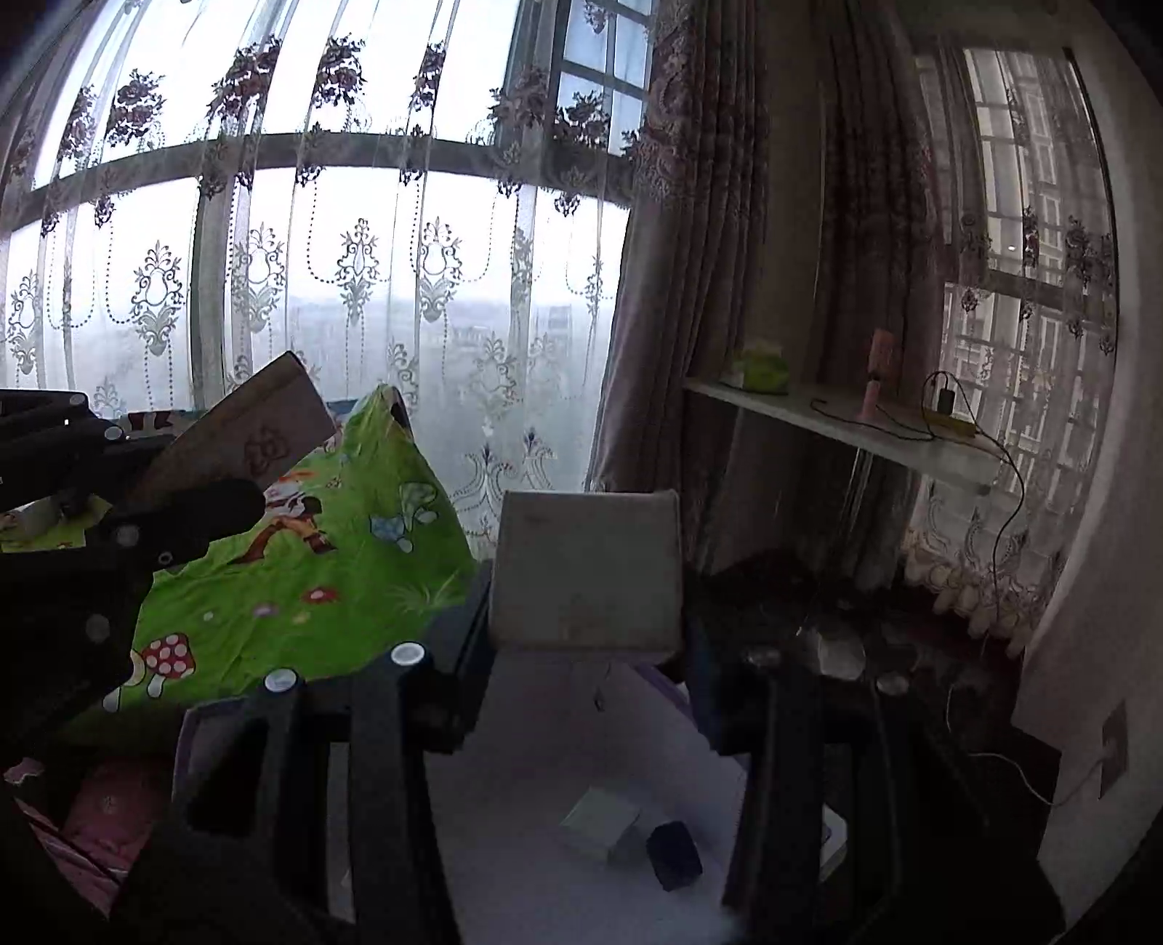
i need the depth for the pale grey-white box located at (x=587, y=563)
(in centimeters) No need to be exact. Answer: I'd estimate 11 centimeters.
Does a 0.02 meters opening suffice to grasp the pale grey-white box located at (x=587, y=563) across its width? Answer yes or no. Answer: no
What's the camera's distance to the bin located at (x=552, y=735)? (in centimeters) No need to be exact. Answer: Roughly 32 centimeters.
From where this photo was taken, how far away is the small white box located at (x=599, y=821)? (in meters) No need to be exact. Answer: About 0.25 meters from the camera.
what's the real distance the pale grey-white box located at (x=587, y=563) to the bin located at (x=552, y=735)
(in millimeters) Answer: Just about 302 millimeters.
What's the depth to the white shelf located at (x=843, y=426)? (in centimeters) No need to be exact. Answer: About 67 centimeters.
